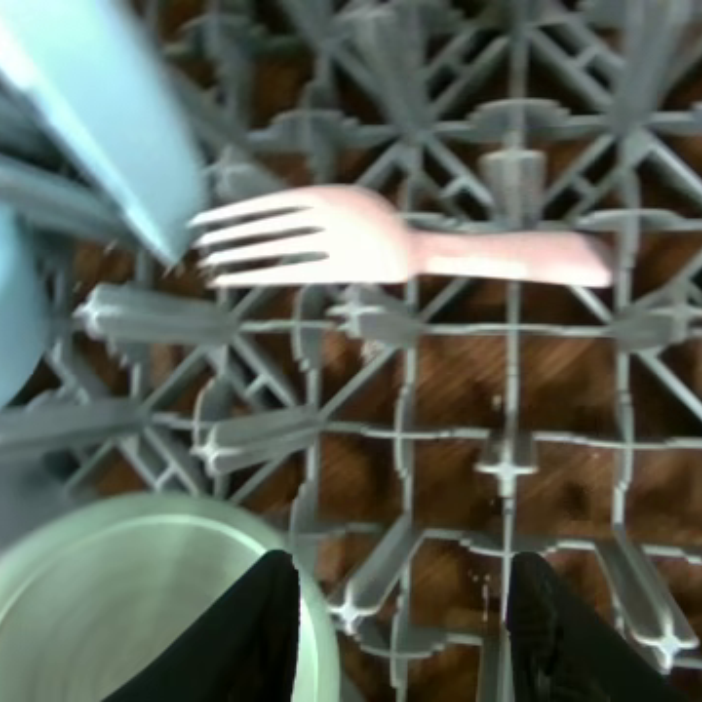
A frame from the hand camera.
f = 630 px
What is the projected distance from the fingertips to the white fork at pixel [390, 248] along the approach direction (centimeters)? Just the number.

7.5

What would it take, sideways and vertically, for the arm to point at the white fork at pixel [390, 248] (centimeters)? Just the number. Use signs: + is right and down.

[-0.3, -3.0]

